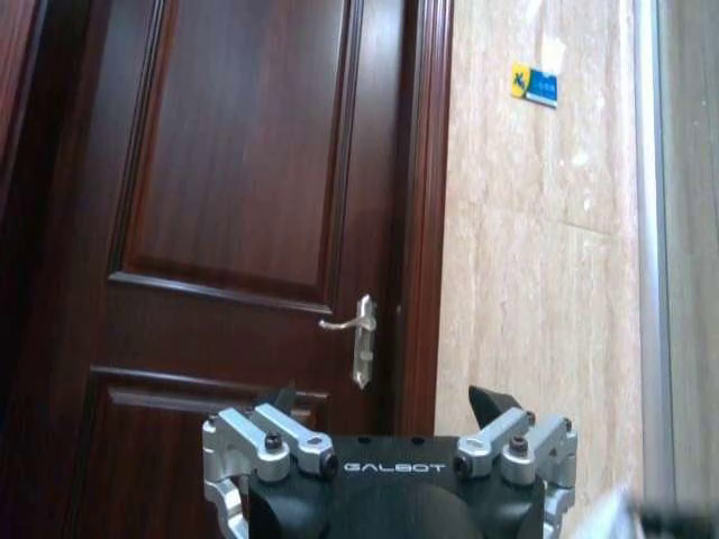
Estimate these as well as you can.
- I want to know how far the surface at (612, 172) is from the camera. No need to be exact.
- 87 centimetres
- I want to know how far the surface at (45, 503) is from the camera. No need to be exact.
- 63 centimetres
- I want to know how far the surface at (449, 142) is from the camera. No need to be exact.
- 78 centimetres
